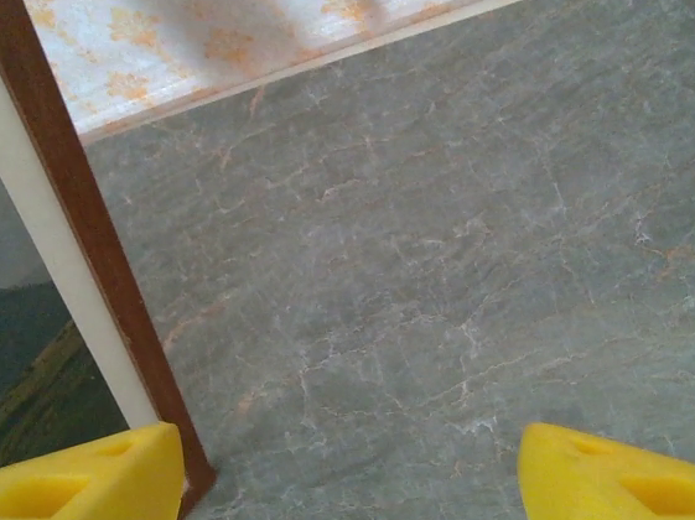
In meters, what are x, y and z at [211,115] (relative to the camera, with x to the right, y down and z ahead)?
(-0.157, -0.166, 0.557)

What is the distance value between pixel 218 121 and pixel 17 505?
0.526 m

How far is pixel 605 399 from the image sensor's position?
0.327 metres

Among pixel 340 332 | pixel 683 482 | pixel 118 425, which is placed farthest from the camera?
pixel 340 332

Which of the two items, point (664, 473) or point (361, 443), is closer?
point (664, 473)

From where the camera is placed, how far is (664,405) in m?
0.313

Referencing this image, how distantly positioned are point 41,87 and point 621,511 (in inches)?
10.67

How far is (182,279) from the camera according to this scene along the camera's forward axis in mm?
502

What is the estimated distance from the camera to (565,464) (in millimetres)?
74

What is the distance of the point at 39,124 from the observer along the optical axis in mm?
232

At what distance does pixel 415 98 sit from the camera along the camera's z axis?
458 millimetres

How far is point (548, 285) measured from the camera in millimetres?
363

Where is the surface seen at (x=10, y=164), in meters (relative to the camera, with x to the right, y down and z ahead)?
(-0.159, -0.045, 0.228)

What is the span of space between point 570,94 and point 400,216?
0.565 feet

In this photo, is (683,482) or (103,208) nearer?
(683,482)

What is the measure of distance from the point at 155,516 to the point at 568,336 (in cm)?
32.9

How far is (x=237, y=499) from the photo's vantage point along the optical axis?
0.408 meters

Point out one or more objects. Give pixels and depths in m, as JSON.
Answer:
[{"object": "white mat", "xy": [24, 206], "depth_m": 0.237}]
